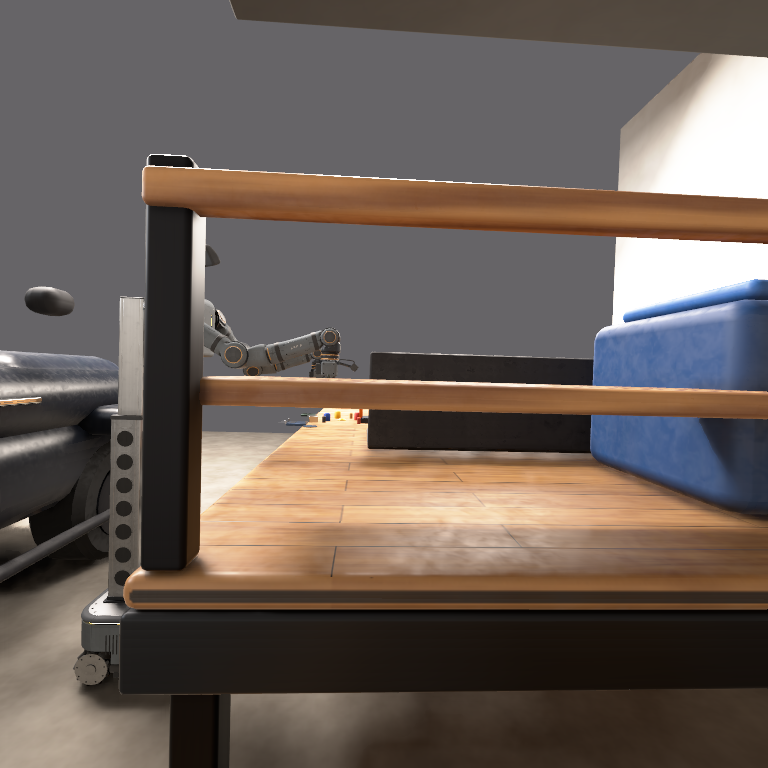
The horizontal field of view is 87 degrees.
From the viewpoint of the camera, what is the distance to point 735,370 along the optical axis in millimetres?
819

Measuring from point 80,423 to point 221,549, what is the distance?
2.071 m

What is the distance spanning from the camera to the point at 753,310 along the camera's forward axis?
807mm

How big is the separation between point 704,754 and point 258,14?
4355 mm

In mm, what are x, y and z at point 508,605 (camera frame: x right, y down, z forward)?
(169, 301, 551)

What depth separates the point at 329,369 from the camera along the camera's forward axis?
1.370 meters

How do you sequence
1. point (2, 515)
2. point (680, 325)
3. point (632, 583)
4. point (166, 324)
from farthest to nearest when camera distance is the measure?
point (2, 515)
point (680, 325)
point (632, 583)
point (166, 324)

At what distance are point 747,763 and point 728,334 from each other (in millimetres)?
1335

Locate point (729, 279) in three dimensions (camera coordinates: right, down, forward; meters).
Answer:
(2.994, -0.906, 3.512)

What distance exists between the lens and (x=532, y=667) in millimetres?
553

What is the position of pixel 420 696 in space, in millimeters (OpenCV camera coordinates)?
(128, 1093, 1417)

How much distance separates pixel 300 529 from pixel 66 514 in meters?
2.037

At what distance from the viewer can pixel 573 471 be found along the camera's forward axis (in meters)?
1.203

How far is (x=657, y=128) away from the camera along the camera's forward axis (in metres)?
4.446

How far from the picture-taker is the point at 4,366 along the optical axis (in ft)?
5.781

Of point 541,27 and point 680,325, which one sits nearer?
point 680,325

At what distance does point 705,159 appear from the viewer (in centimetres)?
379.9

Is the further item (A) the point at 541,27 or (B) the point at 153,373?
(A) the point at 541,27

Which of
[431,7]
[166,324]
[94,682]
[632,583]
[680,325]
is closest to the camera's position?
[166,324]

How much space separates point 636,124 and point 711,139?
4.398 feet

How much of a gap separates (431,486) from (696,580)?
0.535 metres

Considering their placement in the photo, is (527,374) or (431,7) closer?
(527,374)

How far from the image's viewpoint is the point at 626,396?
1.973 feet
